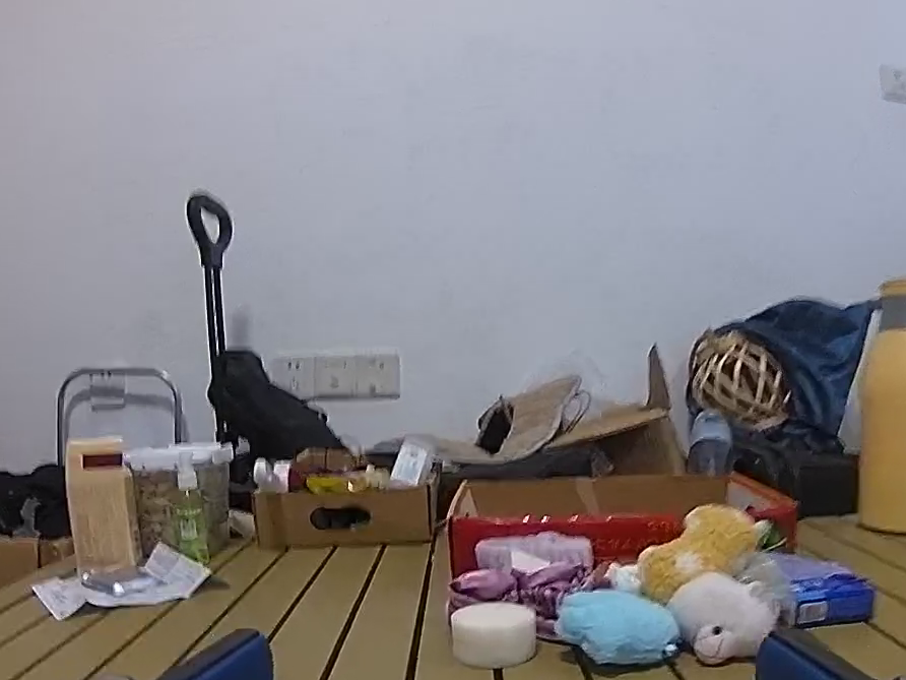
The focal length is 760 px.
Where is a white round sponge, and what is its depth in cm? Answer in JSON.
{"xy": [493, 636], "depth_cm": 50.6}
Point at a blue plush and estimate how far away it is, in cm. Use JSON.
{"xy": [618, 631], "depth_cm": 49.0}
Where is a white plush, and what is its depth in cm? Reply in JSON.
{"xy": [719, 616], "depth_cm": 49.5}
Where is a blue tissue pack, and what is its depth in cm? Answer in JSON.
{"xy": [826, 598], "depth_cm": 55.2}
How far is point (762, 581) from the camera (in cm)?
54.6
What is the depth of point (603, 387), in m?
1.500
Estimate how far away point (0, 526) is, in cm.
95.4
